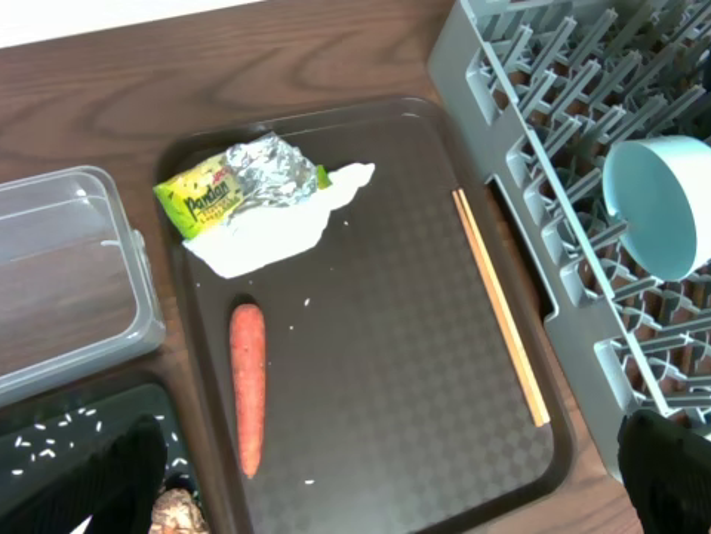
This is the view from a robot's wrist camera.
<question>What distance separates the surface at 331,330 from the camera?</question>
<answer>Approximately 43.2 cm.</answer>
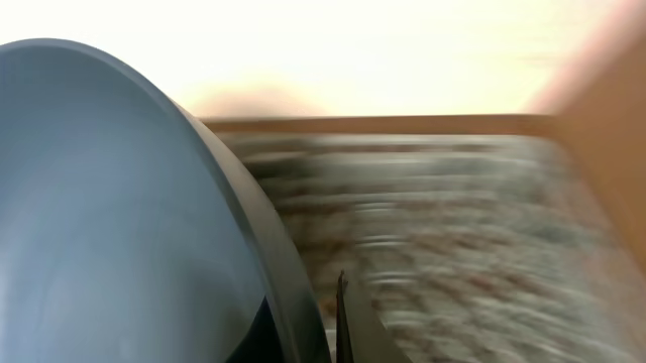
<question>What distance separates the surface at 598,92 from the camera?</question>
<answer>Approximately 51.1 cm.</answer>
